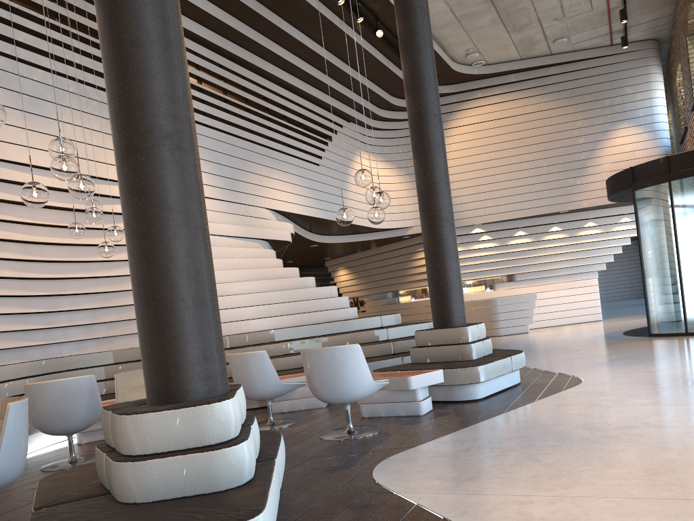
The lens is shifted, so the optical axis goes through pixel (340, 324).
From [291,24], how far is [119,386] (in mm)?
7364

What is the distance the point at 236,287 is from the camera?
821cm

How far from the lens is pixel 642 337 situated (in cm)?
982

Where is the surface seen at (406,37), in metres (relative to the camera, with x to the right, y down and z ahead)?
(0.73, -3.14, 6.53)

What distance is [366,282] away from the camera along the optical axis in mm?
17703

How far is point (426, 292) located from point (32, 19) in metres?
11.7

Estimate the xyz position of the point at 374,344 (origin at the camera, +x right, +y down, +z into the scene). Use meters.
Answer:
(0.46, 0.25, 7.95)

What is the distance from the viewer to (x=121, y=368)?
24.4 feet

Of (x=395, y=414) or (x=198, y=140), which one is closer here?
(x=395, y=414)

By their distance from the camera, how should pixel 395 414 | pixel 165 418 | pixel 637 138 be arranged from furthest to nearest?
1. pixel 637 138
2. pixel 395 414
3. pixel 165 418

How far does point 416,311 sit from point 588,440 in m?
12.5

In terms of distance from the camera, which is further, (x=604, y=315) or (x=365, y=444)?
(x=604, y=315)

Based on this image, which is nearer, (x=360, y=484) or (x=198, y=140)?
(x=360, y=484)

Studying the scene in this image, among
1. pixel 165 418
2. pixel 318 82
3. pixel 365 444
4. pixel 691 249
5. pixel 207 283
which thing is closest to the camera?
pixel 165 418

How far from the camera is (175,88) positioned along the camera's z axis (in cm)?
264

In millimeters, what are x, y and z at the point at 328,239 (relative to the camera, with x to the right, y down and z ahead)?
(-278, -2025, 14181)

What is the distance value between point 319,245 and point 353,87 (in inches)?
150

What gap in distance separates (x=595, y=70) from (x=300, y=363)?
34.3ft

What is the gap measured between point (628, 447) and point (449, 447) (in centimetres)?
112

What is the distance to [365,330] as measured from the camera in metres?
8.27

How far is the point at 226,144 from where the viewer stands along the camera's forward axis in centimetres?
901

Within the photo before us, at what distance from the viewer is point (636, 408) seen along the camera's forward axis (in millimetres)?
4590

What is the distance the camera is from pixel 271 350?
25.6ft
